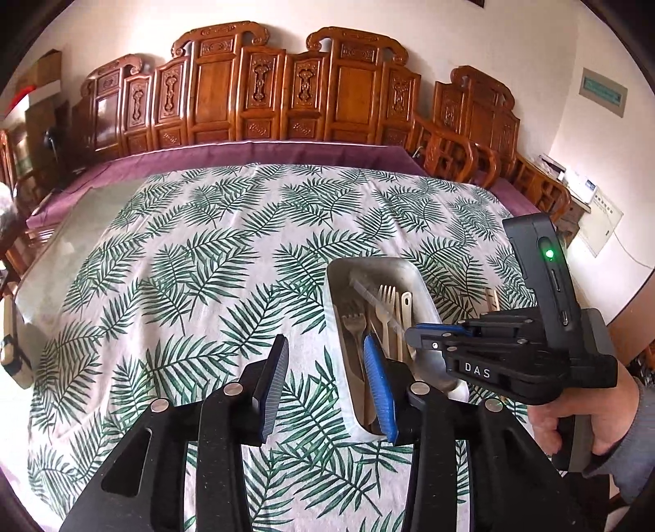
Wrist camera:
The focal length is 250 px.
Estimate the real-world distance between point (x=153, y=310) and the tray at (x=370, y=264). 29.7 cm
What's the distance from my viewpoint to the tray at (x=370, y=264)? The tray at (x=370, y=264) sits about 32.0 cm away.
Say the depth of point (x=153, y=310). Roughly 27.8 cm from the viewpoint.
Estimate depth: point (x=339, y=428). The depth is 22.1 cm.
